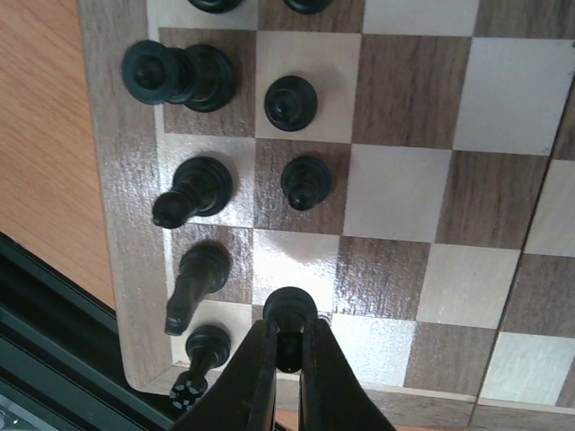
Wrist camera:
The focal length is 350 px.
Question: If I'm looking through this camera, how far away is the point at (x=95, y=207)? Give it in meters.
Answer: approximately 0.152 meters

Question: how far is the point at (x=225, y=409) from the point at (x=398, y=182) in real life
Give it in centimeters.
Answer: approximately 8.3 centimeters

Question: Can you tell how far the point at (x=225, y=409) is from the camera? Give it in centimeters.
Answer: approximately 5.1 centimeters

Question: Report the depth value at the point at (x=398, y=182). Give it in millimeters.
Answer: approximately 110 millimeters

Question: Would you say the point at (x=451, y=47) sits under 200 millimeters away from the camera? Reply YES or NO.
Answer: YES

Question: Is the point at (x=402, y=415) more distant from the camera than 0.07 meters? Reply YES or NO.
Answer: YES

